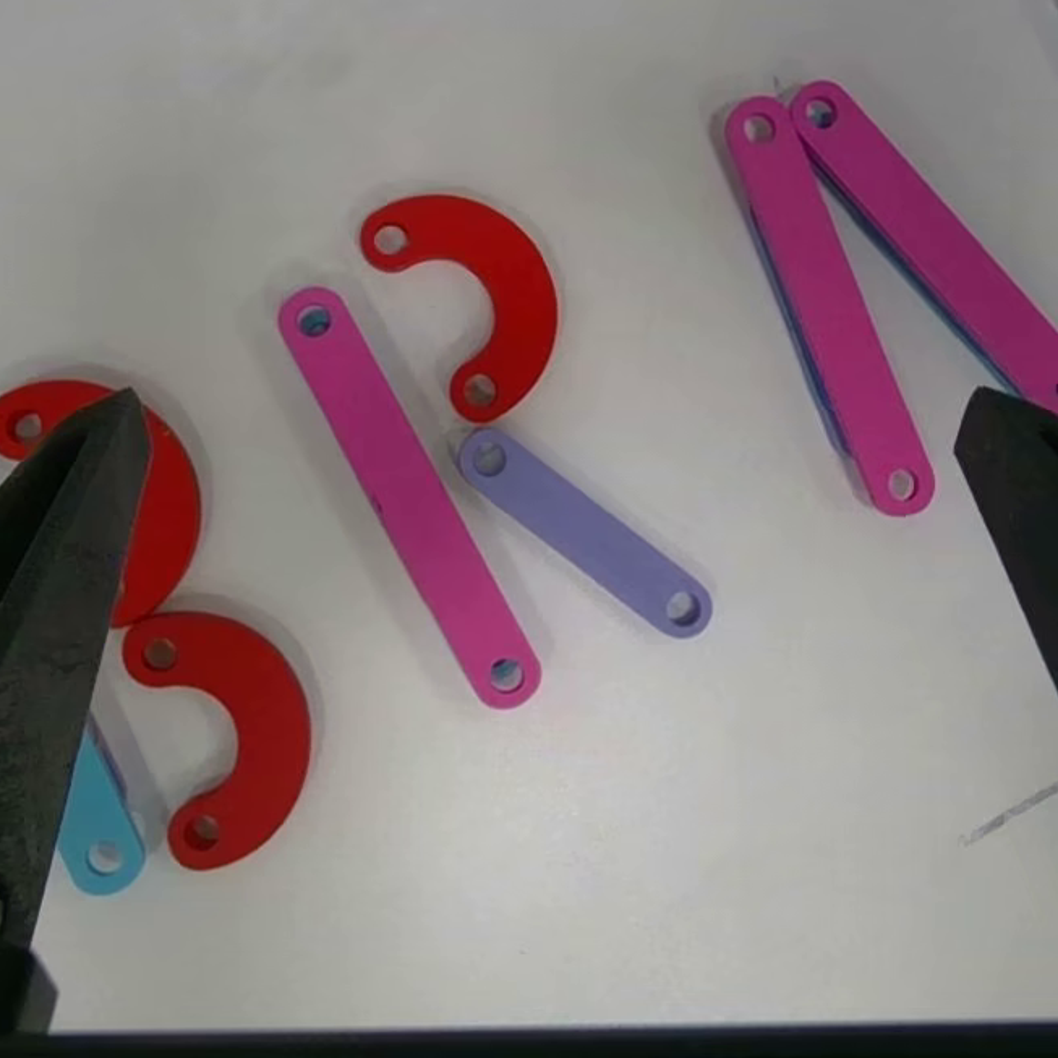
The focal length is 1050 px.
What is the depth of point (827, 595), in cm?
31.3
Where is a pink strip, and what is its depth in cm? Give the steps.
Pixel: (342, 375)
Endpoints: (298, 293), (519, 702)
Span in the image = sqrt((519 - 298)^2 + (702 - 293)^2) = 465 px
True span: about 13.1 cm
Depth = focal length * true span / span in the image = 1050 * 13.1 / 465 = 29.6 cm
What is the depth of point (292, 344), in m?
0.291
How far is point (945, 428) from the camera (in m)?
0.318
